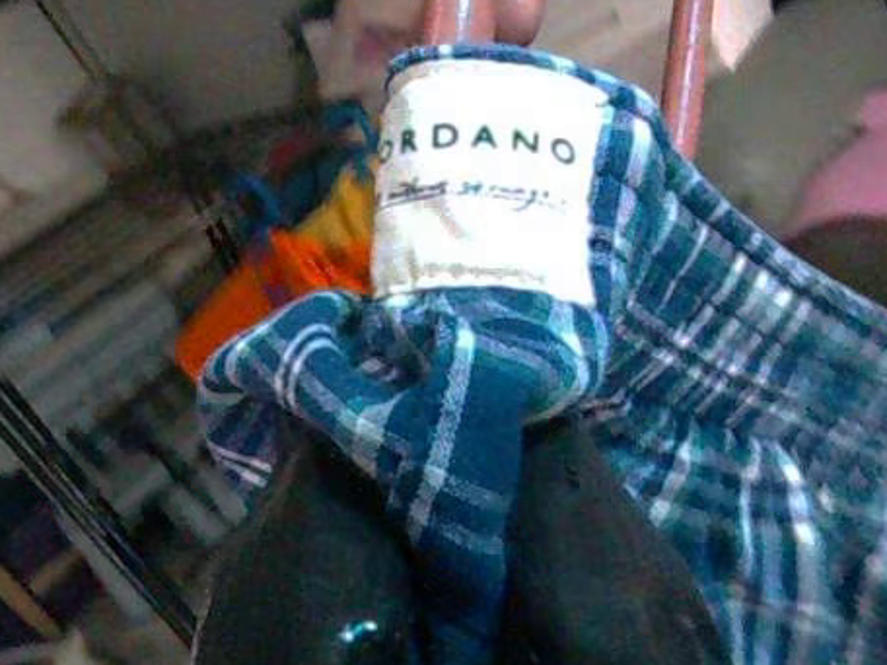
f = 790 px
[INFO] the plaid cloth depth from viewpoint: 132 millimeters
[INFO] distance between the plaid cloth near [792, 428] and the white label near [489, 142]: 88 millimeters
[INFO] the white label aperture needed: 21 millimeters
